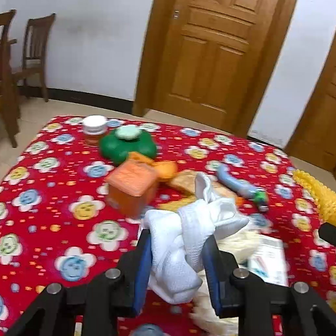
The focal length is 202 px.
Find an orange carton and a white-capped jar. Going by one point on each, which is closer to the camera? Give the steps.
Orange carton: at (131, 189), depth ≈ 20.7 cm
White-capped jar: at (95, 128), depth ≈ 29.4 cm
Compare the depths: 20.7 < 29.4
Closer to the camera: orange carton
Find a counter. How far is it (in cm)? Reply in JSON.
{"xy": [28, 229], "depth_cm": 17.8}
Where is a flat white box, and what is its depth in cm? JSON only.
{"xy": [269, 261], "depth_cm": 19.8}
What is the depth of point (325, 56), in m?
0.961
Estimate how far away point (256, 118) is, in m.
1.447
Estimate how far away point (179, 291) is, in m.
0.102
